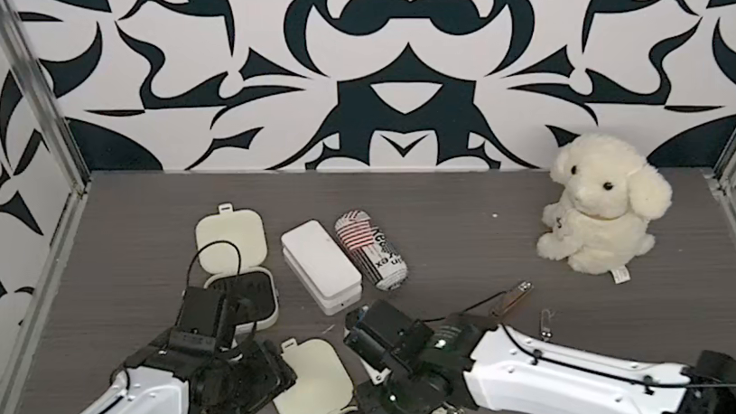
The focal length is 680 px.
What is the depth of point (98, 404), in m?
0.562
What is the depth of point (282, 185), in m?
1.264
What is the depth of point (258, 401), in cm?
80.4
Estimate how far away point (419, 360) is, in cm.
63.5
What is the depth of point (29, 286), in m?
1.130
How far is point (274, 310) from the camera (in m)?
1.025
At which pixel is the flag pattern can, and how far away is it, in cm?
(357, 230), 110.3 cm
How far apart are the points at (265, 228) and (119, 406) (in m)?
0.574
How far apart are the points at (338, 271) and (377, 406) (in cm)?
30.6
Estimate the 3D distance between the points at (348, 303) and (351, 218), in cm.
15.5
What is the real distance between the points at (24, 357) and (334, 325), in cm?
48.3
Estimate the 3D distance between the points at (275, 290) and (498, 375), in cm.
53.4
